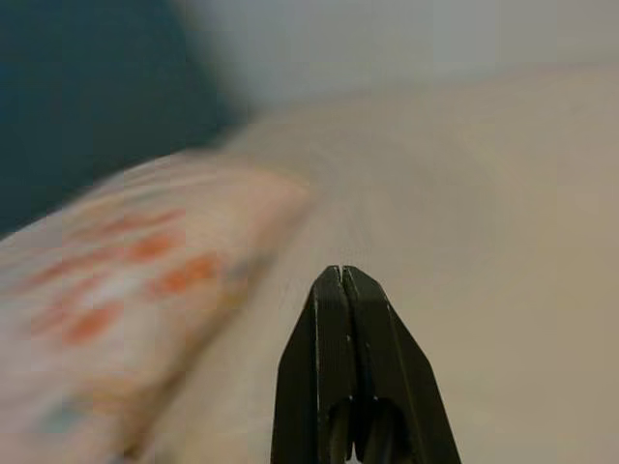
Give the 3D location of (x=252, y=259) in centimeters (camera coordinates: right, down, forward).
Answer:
(-6.9, 3.8, 48.8)

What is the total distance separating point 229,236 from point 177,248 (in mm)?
68

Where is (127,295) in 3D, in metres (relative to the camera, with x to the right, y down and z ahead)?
(-0.166, 0.061, 0.363)

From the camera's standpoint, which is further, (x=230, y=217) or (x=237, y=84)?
(x=237, y=84)

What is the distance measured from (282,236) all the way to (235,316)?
0.130 meters

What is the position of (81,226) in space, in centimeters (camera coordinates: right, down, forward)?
(-24.6, -0.2, 43.0)

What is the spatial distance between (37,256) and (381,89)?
64.6 cm

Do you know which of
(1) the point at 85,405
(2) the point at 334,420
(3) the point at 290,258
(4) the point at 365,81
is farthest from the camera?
(4) the point at 365,81

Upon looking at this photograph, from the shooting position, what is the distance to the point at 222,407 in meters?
0.347

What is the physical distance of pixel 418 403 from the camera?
6.7 cm

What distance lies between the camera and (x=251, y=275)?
0.469 metres

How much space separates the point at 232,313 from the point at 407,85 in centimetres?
57.9

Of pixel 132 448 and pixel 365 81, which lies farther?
pixel 365 81

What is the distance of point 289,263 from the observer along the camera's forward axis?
0.466 metres

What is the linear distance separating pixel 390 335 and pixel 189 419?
1.088 feet

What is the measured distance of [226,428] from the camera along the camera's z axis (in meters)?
0.331

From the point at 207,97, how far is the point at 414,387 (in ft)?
2.925

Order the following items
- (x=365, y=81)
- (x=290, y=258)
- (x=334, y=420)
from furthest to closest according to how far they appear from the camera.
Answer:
(x=365, y=81) > (x=290, y=258) > (x=334, y=420)

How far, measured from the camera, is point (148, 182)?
517 mm

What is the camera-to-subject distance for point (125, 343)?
347 mm

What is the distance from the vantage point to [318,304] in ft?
0.282

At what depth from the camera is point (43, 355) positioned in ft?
1.049

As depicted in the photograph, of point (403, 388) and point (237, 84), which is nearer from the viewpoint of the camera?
point (403, 388)
